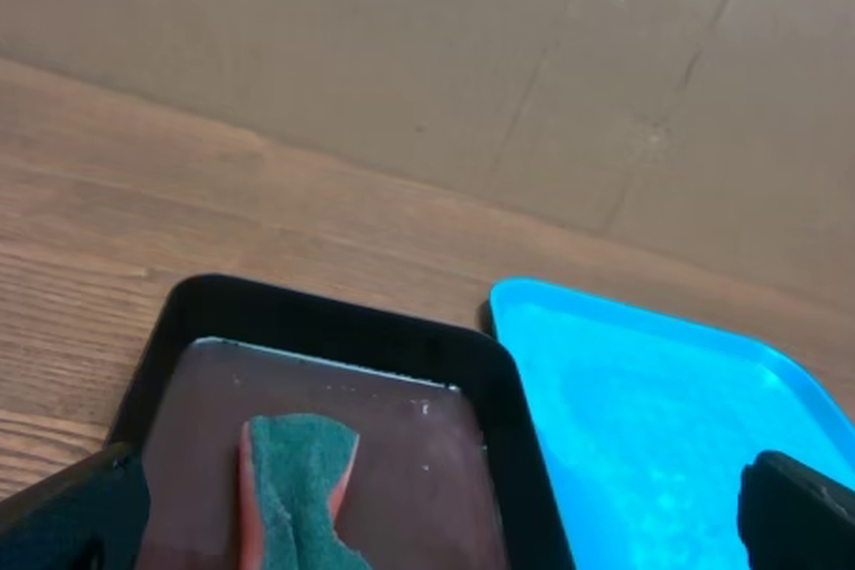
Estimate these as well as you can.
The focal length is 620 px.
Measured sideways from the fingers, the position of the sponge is 5.3 centimeters left.
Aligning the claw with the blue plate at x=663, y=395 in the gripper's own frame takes 15.7 centimeters right and 20.9 centimeters down.
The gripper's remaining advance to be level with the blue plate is 28.4 centimeters.
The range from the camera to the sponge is 22.4 centimeters.
